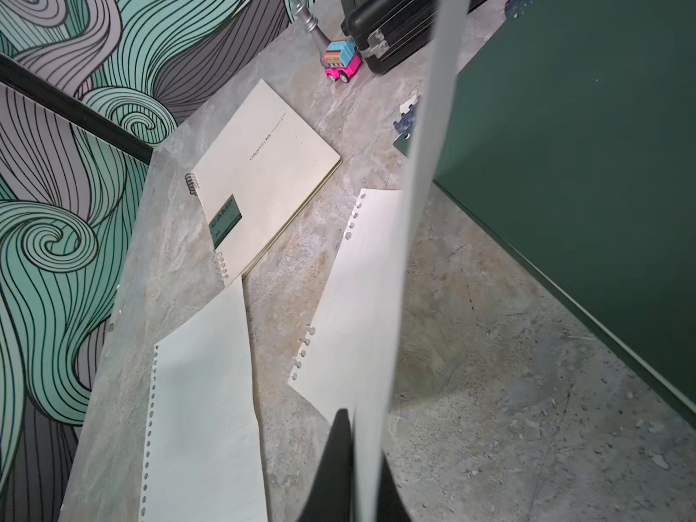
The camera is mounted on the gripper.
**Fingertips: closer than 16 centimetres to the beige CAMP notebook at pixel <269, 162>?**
No

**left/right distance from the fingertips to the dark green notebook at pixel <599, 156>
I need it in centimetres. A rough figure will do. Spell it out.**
Right: fifteen centimetres

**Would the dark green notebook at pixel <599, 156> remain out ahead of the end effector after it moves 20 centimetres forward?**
No

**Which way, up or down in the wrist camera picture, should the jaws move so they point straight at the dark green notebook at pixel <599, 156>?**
Up

